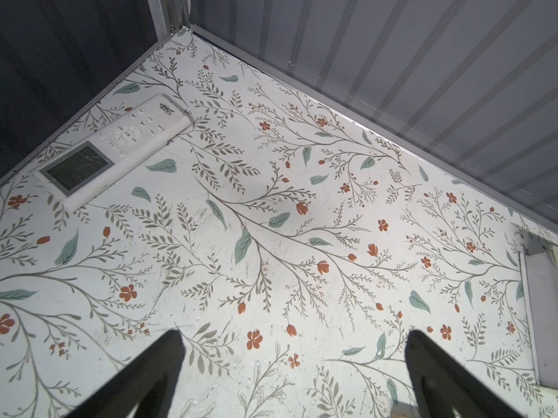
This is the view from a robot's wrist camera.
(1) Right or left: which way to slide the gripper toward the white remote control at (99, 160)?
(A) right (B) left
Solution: (B)
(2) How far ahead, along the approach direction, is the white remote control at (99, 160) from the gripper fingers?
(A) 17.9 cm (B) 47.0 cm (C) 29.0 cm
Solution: (A)
